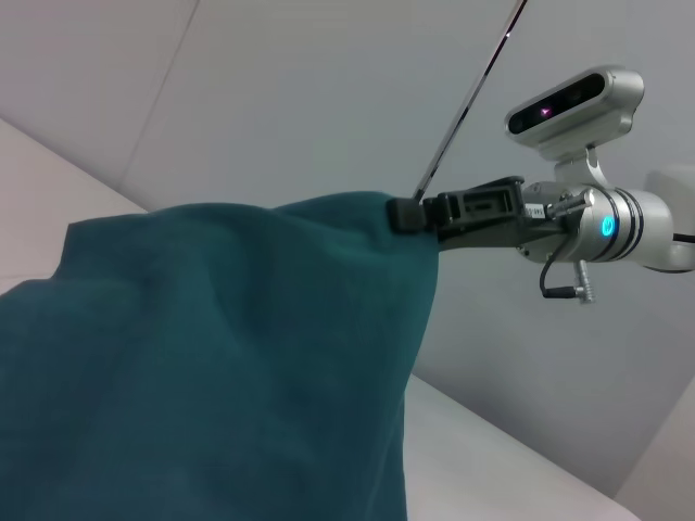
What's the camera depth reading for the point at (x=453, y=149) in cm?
79.8
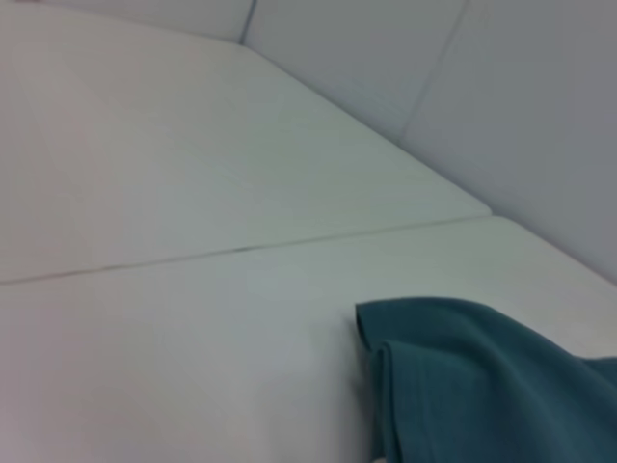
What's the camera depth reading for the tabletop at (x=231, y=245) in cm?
44.7
